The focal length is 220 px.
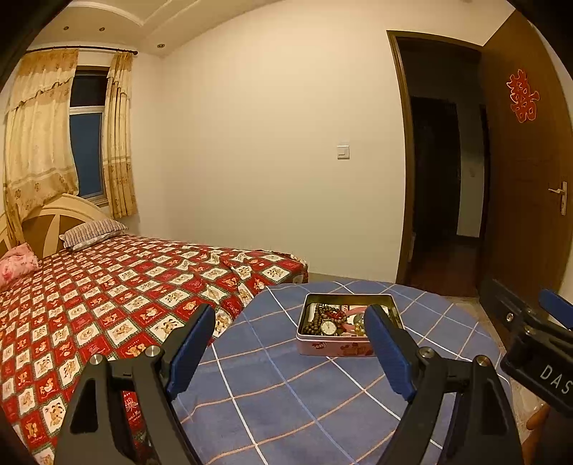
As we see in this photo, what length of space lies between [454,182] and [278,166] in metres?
2.47

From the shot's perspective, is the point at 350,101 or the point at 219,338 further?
the point at 350,101

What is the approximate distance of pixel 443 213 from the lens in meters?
2.50

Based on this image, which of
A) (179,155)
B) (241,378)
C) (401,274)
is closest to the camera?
(241,378)

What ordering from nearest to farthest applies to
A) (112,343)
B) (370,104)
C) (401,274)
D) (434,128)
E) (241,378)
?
(241,378) < (112,343) < (370,104) < (401,274) < (434,128)

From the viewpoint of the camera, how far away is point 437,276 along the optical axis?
5.745ft

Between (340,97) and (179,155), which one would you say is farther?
(179,155)

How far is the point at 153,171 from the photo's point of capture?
1970 millimetres

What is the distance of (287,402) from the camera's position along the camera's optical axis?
267 mm

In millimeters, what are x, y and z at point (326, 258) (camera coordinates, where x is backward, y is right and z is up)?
(-1676, 286, -94)

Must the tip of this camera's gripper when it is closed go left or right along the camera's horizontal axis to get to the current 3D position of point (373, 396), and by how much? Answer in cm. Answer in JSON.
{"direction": "right", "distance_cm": 12.7}

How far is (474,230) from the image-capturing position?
2.38 meters

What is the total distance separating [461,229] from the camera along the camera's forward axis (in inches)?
97.07

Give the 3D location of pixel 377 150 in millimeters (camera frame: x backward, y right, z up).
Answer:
(-1294, 593, 645)

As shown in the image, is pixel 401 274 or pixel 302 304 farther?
pixel 401 274

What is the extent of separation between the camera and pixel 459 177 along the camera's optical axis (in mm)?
2247

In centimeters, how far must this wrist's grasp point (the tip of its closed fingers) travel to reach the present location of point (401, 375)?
7.9

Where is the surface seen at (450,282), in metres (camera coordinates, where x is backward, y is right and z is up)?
(-1.608, 1.487, -0.333)

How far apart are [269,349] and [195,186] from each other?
192.8 centimetres

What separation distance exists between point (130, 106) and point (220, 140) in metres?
1.22

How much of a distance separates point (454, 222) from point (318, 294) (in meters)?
3.06

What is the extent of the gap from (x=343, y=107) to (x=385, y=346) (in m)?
1.60

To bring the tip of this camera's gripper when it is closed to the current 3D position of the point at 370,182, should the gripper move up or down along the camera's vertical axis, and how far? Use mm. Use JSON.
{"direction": "up", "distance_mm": 472}

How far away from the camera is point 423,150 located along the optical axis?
2.35 metres

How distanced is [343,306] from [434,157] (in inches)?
114.88

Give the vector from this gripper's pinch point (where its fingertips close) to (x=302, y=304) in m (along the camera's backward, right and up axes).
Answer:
(-0.389, 0.033, -0.105)

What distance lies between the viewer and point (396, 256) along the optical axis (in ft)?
4.82
